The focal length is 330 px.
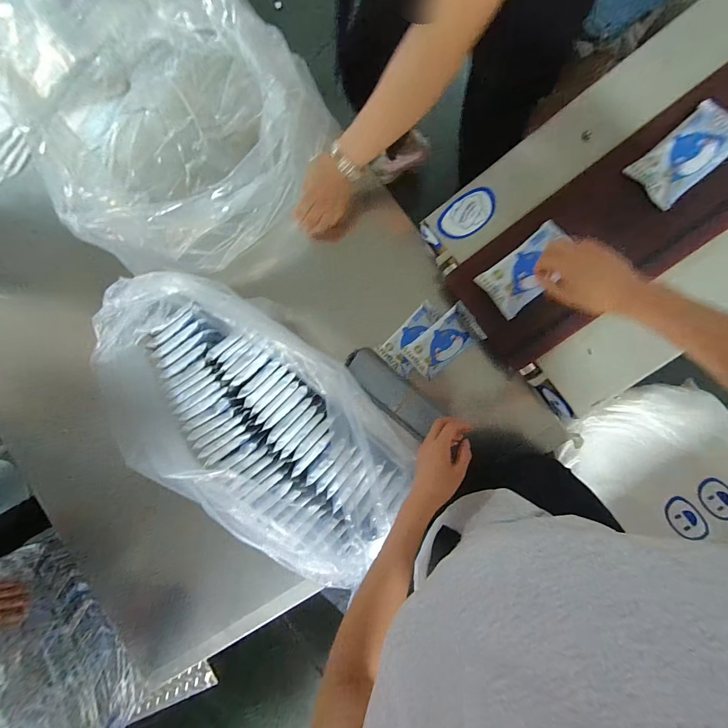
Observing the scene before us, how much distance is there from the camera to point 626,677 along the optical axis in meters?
0.16

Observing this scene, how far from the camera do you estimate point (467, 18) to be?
0.38 metres

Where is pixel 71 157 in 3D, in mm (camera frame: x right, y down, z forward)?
(-574, -405, 642)

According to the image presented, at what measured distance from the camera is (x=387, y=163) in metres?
1.21

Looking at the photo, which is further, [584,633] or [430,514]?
[430,514]

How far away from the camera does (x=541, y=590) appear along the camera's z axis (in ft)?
0.70

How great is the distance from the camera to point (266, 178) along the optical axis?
58.4cm

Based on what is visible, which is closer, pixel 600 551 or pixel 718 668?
pixel 718 668

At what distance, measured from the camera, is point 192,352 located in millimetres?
639

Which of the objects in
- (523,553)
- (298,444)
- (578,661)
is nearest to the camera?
(578,661)

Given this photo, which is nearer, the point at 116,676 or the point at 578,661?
the point at 578,661

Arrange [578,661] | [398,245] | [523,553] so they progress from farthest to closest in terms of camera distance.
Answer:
[398,245], [523,553], [578,661]

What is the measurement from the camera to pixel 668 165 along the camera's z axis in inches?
19.17

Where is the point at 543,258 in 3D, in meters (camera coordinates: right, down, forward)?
(0.247, -0.145, 0.450)

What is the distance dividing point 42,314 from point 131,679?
124.5cm

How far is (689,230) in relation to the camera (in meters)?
0.48

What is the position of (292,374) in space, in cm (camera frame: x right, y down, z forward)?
(-13.3, 1.9, 60.3)

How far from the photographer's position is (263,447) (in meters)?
0.62

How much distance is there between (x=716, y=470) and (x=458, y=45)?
38.33 inches

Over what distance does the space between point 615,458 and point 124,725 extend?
162.1cm

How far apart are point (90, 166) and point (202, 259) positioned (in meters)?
0.32

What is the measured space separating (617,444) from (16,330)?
1757 mm

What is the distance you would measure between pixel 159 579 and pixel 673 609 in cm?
152.9
